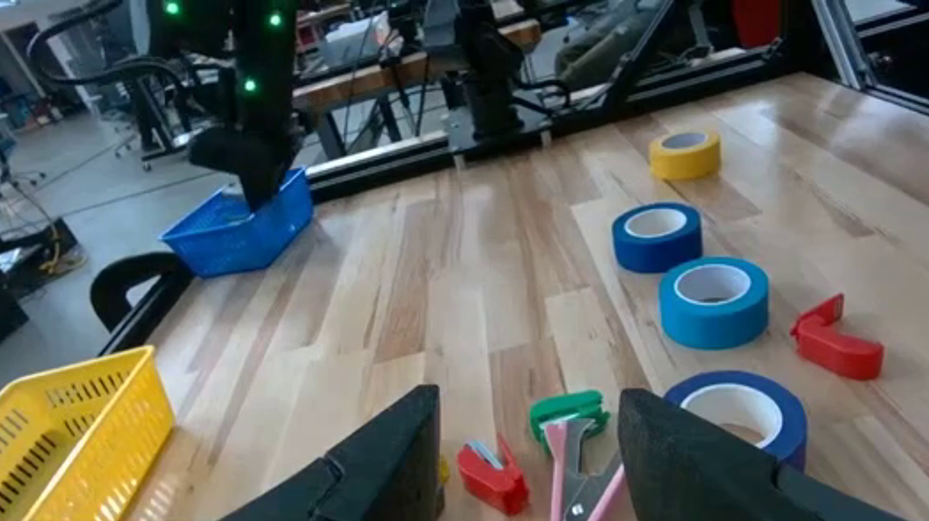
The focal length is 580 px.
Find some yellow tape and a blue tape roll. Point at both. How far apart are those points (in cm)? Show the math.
Yellow tape: at (683, 151), depth ≈ 50.8 cm
Blue tape roll: at (734, 397), depth ≈ 26.7 cm
Gap in the image plane ≈ 19.7 cm
Depth gap = 50.8 - 26.7 = 24.1 cm
Distance = √(gap in the image plane² + depth gap²) = √(19.7² + 24.1²) = 31.1 cm
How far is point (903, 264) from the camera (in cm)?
34.4
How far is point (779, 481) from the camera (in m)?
0.07
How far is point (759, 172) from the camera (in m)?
0.49
